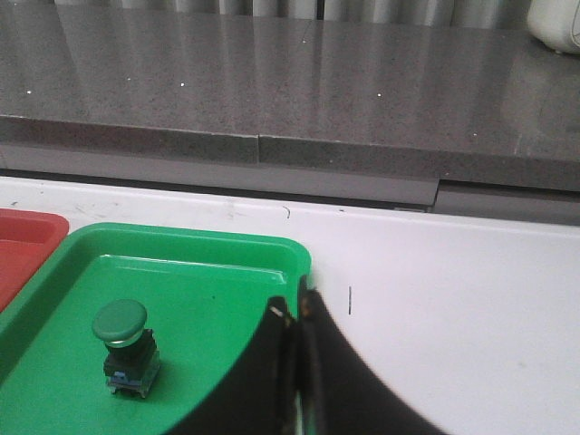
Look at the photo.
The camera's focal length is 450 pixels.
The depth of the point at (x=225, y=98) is 62.6 cm.
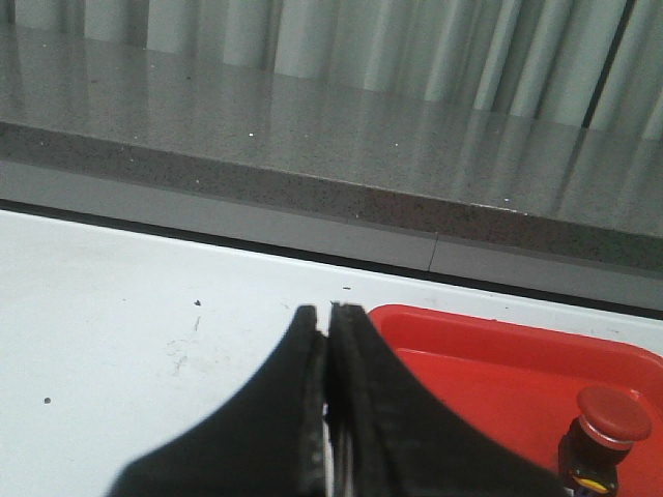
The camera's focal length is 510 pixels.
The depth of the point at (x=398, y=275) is 56.3 cm.
